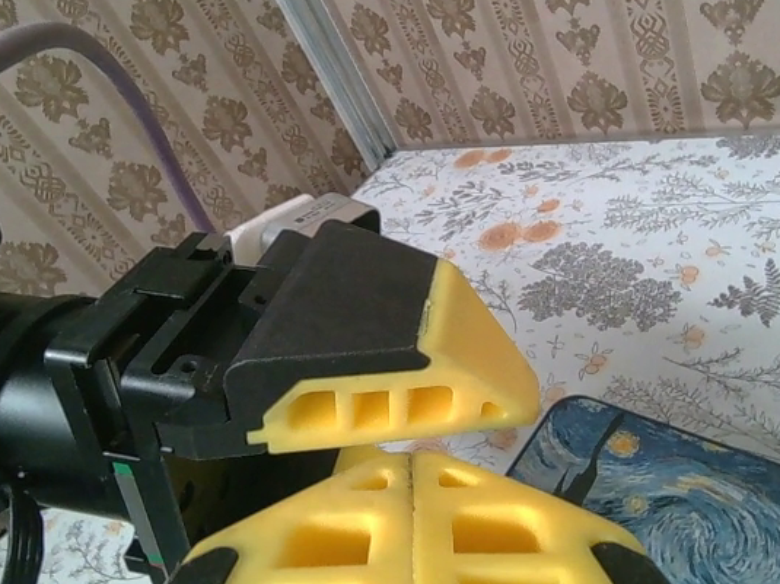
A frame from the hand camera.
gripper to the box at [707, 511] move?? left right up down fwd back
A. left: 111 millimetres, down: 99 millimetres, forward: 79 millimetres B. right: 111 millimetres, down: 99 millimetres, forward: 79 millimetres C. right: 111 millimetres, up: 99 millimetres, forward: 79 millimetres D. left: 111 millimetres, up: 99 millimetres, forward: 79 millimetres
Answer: B
